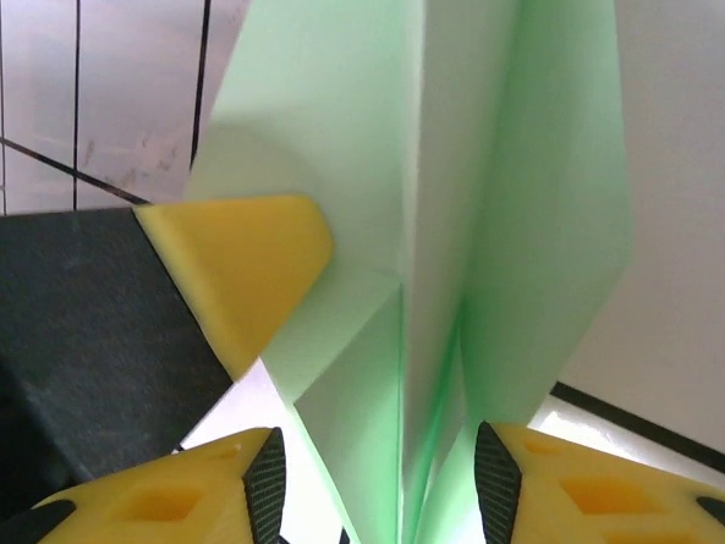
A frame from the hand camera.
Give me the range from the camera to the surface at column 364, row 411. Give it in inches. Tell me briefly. Approximately 4.6 inches.
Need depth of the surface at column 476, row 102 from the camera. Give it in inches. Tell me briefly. Estimated at 4.0 inches.
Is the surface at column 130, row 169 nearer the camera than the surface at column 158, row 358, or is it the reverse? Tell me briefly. I'd say the surface at column 158, row 358.
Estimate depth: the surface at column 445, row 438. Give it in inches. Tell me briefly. Looks like 4.8 inches.
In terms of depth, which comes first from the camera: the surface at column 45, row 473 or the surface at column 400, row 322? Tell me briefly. Pretty sure it's the surface at column 45, row 473.
